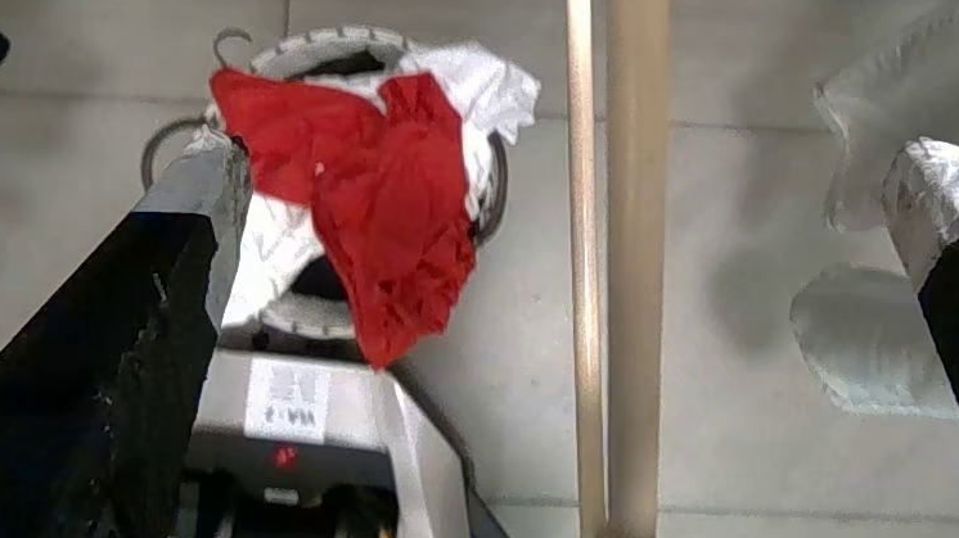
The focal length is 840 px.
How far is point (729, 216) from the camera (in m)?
1.30
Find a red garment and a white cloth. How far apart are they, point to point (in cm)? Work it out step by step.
Red garment: pixel (360, 162), depth ≈ 91.3 cm
White cloth: pixel (491, 91), depth ≈ 95.6 cm
Gap across the image ≈ 16.4 cm
Depth gap = 95.6 − 91.3 = 4.3 cm
Total distance = √(gap across the image² + depth gap²) = √(16.4² + 4.3²) = 17.0 cm
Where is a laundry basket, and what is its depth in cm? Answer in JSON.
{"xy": [354, 50], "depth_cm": 100.2}
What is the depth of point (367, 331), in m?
0.95
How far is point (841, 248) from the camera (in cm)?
128.0
